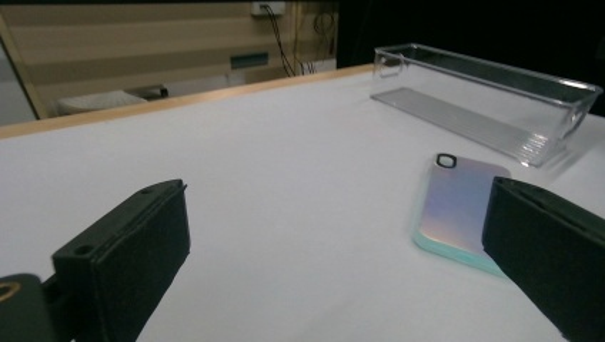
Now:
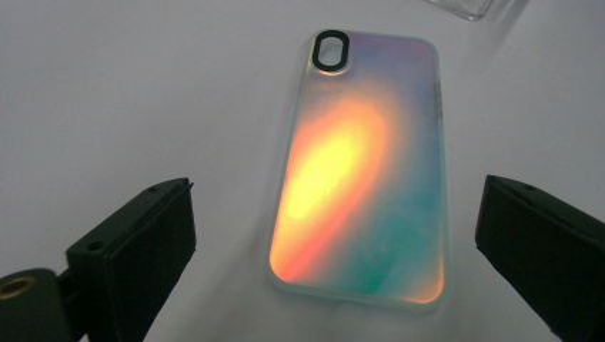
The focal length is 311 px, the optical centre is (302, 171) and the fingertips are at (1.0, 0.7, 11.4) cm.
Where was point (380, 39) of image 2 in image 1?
[475, 162]
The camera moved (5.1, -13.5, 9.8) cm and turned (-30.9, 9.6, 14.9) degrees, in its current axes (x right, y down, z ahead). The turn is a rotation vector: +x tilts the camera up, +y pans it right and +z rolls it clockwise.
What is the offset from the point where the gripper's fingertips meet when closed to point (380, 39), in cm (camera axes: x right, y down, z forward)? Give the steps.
Match in image 1: (475, 162)
Lens distortion: small
Without the rotation = (475, 162) rotated by (30.9, -9.6, -14.9) degrees = (408, -65)
Parallax in y = -65 - 39 = -104 px
Pixels from centre = -65 - 171 = -236 px
Depth = (focal length · move down - pixels from centre · move ahead) / parallax = (311 · (-13.5) - (-236) · 9.8) / (-104) = (-4198.5 - (-2312.8)) / (-104) = -1885.7 / (-104) = 18.1 cm
Right of the camera = (x - centre x) · depth / focal length = (380 - 302) · 18.1 / 311 = 4.5 cm
Down from the camera = (y - centre y) · depth / focal length = (39 - 171) · 18.1 / 311 = -7.7 cm
From the fingertips = (right, down, depth) - fingertips = (4.5, -7.7, 18.1) - (1.0, 0.7, 11.4) = (3.5, -8.4, 6.7) cm
Would the fingertips close on that exact spot? no
